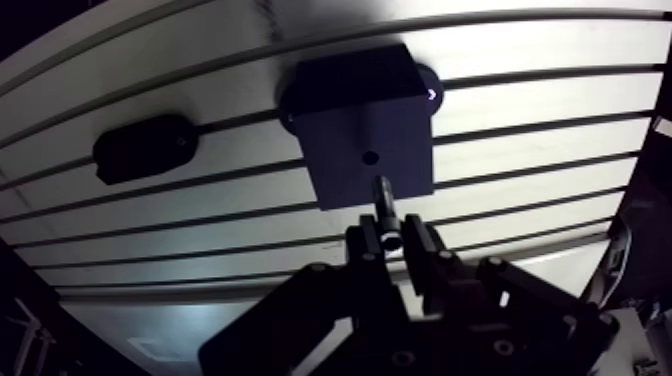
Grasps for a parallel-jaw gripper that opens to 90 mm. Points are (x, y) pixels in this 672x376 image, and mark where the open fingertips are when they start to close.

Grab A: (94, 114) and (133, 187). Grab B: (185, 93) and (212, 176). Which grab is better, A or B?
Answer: A

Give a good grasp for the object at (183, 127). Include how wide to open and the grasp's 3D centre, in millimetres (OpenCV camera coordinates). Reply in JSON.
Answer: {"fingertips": [[120, 106], [171, 182]], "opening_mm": 85, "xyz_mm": [-144, -37, 293]}

